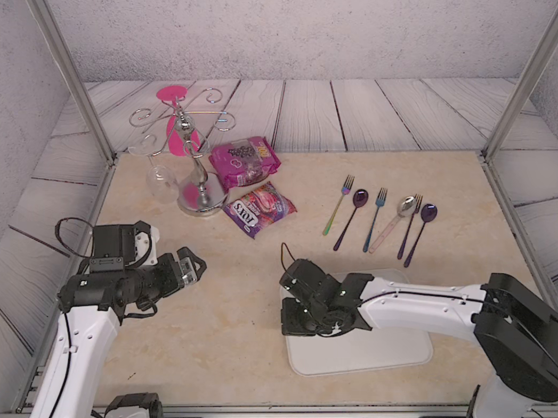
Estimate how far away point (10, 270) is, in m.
0.820
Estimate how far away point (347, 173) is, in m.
1.178
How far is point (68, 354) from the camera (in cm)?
46.6
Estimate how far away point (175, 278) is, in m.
0.688
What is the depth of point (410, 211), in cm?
107.6
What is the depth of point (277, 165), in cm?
113.8
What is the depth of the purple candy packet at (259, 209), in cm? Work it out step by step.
Physical size ≈ 14.3 cm
Edge pixels: (236, 223), (282, 195)
Apparent size = √((282 - 236)² + (223 - 195)²) = 54 px
Focal length ≈ 400 px
Depth = focal length · physical size / apparent size = 400 · 14.3 / 54 = 105.9 cm
